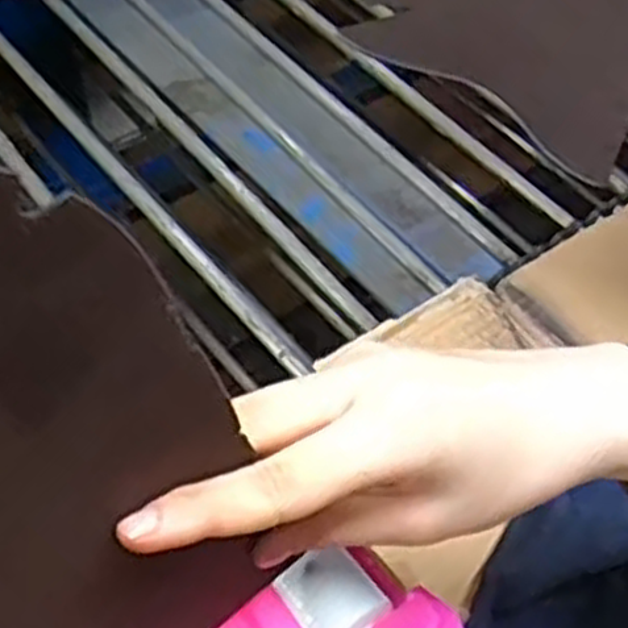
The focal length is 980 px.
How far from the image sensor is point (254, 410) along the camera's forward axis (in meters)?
0.28

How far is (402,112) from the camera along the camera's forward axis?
2.483ft

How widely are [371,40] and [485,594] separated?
1.662 feet

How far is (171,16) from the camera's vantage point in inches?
33.90

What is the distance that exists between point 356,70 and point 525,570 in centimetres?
45.6

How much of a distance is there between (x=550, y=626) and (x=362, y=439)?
0.780 feet

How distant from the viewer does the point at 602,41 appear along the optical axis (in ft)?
2.61

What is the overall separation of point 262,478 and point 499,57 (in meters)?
0.58

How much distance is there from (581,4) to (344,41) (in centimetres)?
20.6

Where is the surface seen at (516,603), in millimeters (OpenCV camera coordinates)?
(98, 139, 468)

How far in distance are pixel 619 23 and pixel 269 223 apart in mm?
367

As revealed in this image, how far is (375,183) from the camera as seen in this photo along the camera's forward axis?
30.52 inches

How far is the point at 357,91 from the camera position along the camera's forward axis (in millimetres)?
774

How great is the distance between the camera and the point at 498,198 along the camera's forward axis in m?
0.72

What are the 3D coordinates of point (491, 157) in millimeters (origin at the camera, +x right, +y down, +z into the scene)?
(133, -116, 717)

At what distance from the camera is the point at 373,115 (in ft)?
2.50

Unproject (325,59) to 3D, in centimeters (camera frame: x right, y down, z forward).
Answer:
(1.1, -20.9, 79.9)

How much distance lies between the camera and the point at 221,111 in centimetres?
83.2
